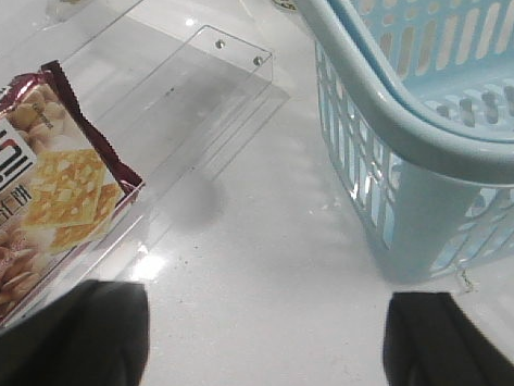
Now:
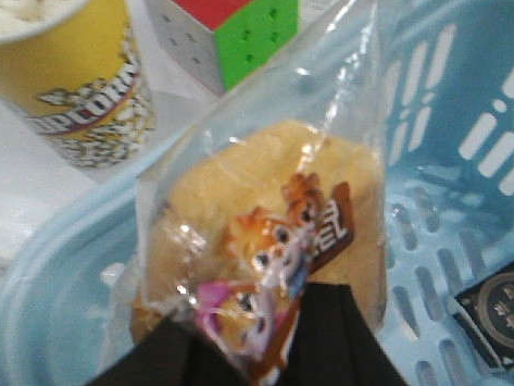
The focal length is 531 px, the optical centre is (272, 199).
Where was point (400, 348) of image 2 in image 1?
hidden
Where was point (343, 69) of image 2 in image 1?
out of view
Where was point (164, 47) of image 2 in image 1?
out of view
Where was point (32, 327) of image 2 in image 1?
out of view
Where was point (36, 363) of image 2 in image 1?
out of view
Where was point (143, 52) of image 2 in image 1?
out of view
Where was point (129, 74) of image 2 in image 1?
out of view
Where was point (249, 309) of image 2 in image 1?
out of view
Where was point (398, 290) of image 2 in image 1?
out of view
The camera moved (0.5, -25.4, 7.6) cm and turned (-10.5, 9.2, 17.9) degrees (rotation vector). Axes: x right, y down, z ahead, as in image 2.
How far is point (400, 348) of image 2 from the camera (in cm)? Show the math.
Match in image 1: hidden, so can't triangulate
Depth ≈ 36.0 cm
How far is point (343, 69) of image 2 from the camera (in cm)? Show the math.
Match in image 1: out of view, so can't triangulate
Depth ≈ 13.4 cm
